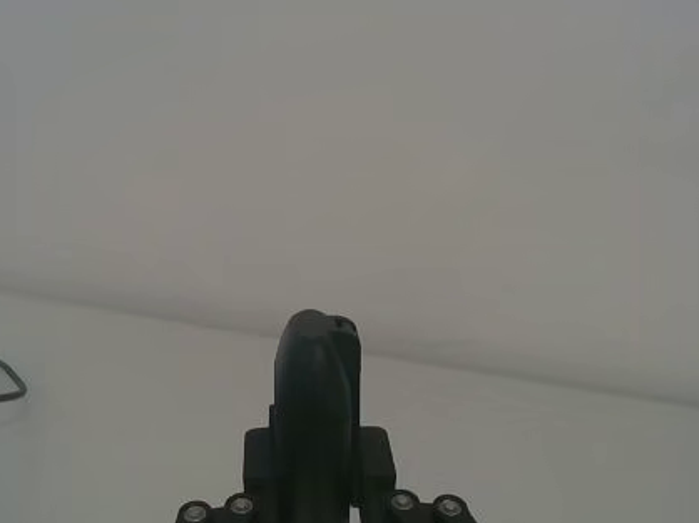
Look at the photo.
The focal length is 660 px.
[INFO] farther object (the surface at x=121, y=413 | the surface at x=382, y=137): The surface at x=382, y=137
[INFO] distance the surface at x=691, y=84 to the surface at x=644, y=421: 21.3 cm
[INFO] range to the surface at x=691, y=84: 42.2 cm
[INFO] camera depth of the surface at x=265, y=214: 51.6 cm
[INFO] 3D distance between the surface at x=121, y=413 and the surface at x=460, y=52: 32.1 cm
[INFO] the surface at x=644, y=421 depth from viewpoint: 44.1 cm
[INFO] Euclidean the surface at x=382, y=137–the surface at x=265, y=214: 11.0 cm
